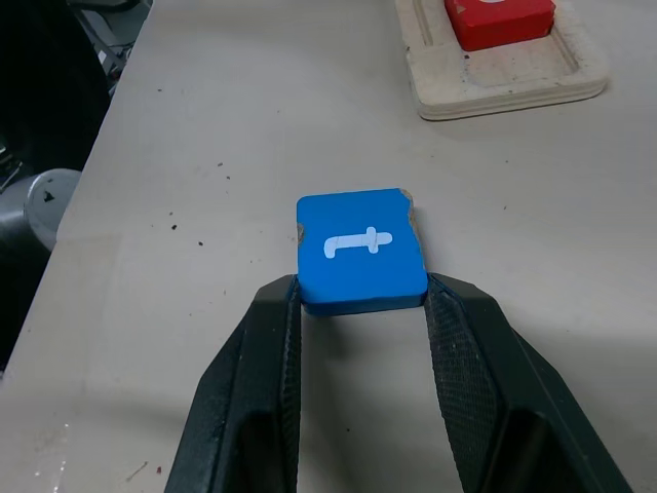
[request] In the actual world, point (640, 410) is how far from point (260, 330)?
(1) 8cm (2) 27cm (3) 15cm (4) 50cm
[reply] 1
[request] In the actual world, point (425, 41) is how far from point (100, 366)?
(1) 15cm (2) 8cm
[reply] 1
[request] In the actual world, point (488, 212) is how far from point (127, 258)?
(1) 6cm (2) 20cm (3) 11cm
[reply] 3
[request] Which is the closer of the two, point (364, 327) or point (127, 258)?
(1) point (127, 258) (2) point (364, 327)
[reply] 2
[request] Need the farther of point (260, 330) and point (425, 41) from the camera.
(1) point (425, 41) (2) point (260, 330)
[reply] 1
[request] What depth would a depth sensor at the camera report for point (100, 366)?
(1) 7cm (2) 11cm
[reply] 2
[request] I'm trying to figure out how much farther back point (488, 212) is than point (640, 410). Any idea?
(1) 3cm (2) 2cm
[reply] 1
